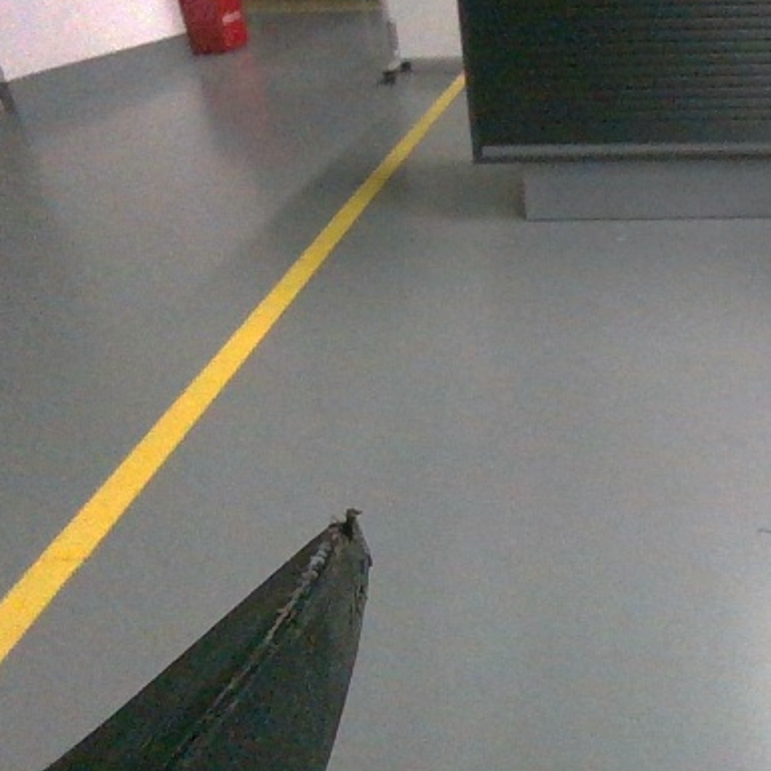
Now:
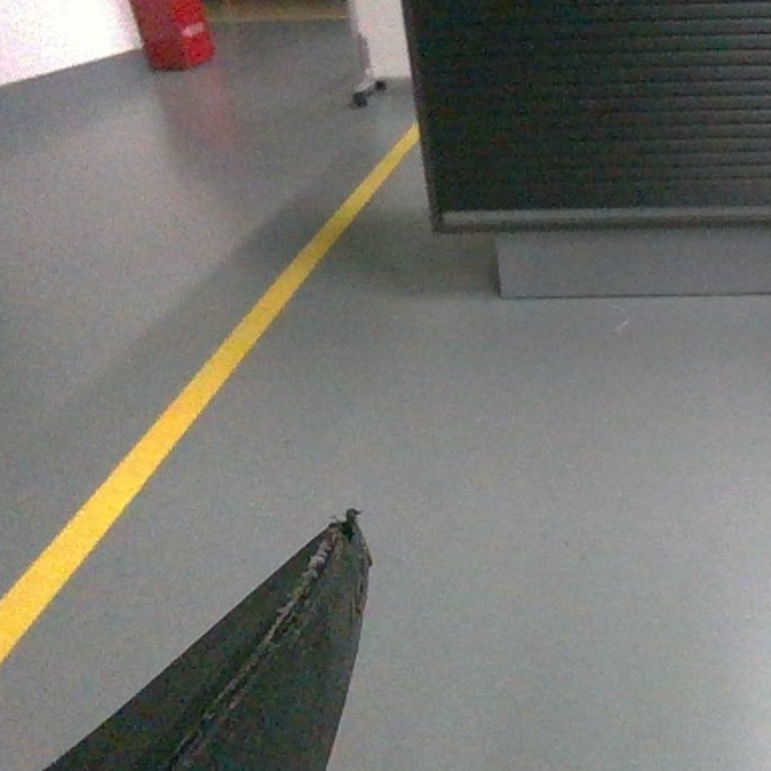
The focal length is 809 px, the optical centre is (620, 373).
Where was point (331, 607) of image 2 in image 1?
on the gripper
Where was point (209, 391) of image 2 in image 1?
[286, 294]
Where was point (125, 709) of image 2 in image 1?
on the gripper
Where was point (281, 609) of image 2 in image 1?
on the gripper
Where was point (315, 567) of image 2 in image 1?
on the gripper
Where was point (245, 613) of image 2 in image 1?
on the gripper
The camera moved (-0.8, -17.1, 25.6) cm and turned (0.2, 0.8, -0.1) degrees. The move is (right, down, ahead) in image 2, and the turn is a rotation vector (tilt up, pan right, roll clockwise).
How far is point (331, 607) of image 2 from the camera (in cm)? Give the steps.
In image 1: it moves with the camera, so can't triangulate
Depth by eye ≈ 8.8 cm
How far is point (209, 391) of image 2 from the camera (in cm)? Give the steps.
In image 1: (286, 294)
Lens distortion: small
Without the rotation = (286, 294) rotated by (-0.2, -0.8, 0.1) degrees = (273, 296)
Shift in y = 296 − 391 = -95 px
Pixels from centre = 296 − 373 = -77 px
Depth = (focal length × move down − pixels from centre × move ahead) ÷ shift = (809 × (-17.1) − (-77) × 25.6) ÷ (-95) = (-13833.9 − (-1971.2)) ÷ (-95) = -11862.7 ÷ (-95) = 124.9 cm
